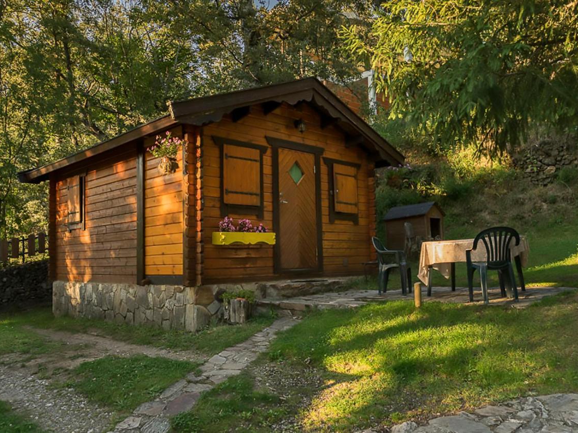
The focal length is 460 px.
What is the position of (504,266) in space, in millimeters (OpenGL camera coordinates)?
(2620, -608, -5596)

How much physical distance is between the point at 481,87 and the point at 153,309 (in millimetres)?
5856

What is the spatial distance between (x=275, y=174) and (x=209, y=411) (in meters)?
5.02

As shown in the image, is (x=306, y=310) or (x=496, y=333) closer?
(x=496, y=333)

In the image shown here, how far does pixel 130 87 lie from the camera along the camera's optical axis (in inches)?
608

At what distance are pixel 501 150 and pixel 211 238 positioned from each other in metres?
4.69

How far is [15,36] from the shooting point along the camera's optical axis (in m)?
14.1

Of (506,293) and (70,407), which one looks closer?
(70,407)

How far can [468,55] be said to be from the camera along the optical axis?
5.17 m

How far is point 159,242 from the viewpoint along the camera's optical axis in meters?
7.57

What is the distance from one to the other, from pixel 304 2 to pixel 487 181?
29.1 ft

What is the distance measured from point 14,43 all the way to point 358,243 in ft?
40.5

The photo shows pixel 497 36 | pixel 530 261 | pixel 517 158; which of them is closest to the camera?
pixel 497 36

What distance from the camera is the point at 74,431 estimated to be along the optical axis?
3691mm

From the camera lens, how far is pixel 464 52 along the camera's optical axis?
5729mm

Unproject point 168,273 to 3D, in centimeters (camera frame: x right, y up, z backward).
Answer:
(-192, -91, -734)

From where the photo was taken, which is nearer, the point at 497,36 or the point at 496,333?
the point at 496,333

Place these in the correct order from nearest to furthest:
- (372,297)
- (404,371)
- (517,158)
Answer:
(404,371) → (372,297) → (517,158)

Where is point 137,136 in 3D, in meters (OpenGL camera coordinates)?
(-2.42, 1.29, -7.40)

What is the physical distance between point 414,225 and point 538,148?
6.41m

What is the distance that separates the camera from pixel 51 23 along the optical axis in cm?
1433

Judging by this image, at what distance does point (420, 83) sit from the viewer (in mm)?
6487

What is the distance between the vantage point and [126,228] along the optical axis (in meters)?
8.38
